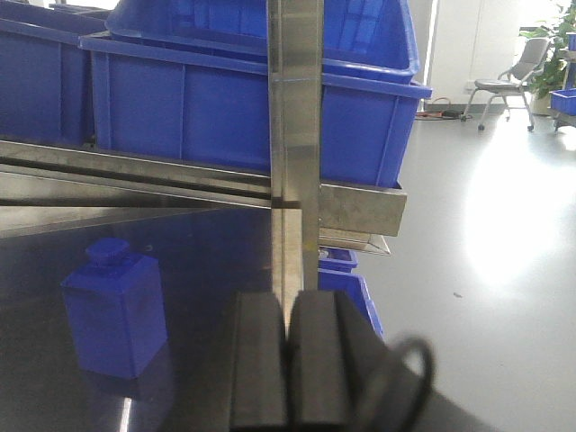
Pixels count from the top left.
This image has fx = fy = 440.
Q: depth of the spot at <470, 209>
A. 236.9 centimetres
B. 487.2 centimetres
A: A
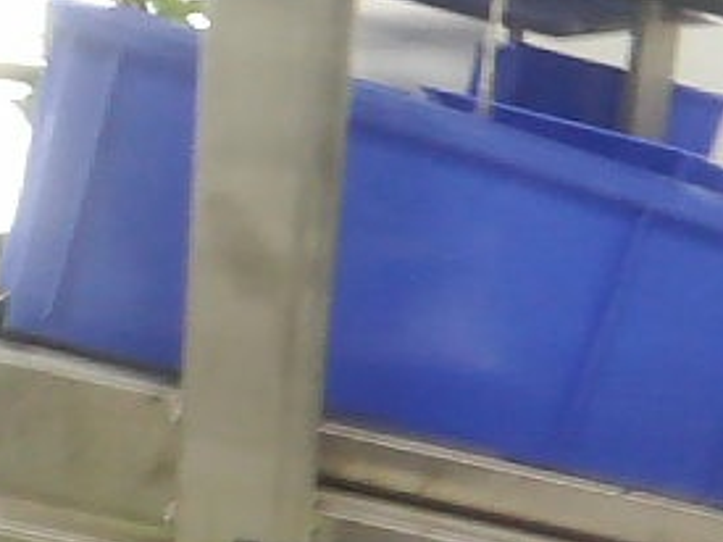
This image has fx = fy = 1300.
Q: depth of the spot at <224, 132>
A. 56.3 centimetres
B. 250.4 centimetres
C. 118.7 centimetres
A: A
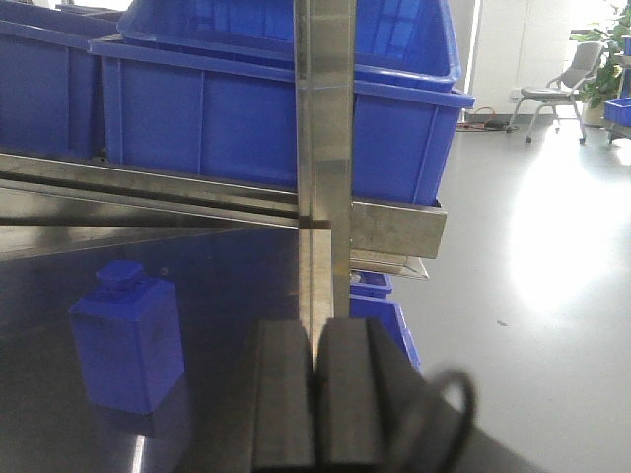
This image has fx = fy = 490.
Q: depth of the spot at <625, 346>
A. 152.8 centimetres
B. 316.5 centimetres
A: A
